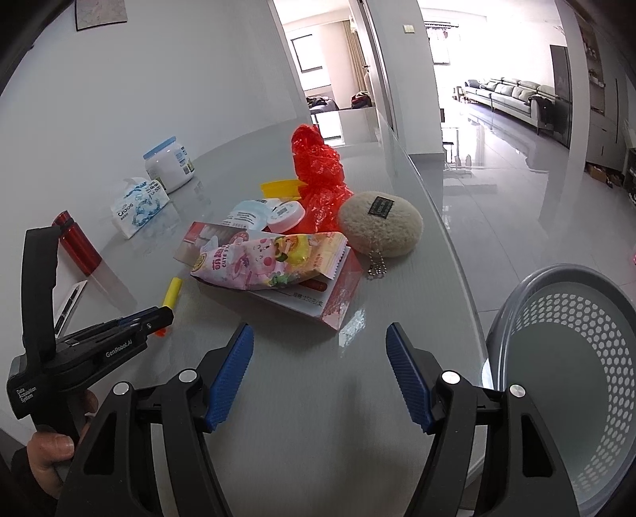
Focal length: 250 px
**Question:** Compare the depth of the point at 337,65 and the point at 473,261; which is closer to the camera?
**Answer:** the point at 473,261

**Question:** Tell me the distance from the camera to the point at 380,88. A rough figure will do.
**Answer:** around 72 inches

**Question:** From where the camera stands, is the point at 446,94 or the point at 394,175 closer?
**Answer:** the point at 394,175

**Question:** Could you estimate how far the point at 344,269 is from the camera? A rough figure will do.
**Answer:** around 6 inches

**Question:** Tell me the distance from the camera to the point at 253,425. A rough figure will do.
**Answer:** around 5 inches

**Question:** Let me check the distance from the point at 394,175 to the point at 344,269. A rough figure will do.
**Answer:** around 9 inches

